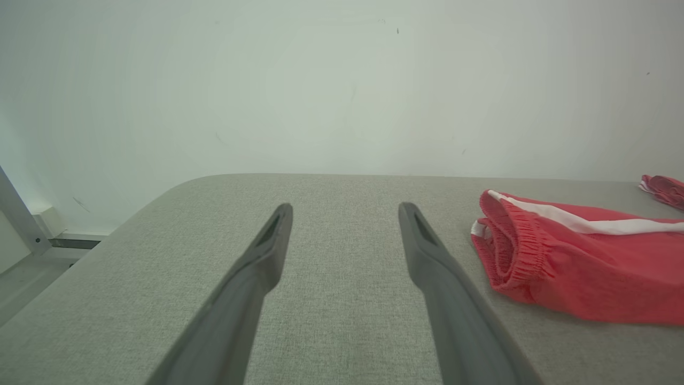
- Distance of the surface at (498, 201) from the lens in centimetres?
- 25.4 centimetres
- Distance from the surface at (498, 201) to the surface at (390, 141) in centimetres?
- 40.5 centimetres
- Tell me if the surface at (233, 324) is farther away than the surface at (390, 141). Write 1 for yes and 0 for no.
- 0
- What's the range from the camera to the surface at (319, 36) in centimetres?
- 53.5 centimetres
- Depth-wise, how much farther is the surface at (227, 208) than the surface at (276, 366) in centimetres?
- 18.5 centimetres
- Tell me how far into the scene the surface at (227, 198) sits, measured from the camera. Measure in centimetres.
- 40.1 centimetres
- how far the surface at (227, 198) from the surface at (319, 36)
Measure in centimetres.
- 38.7 centimetres
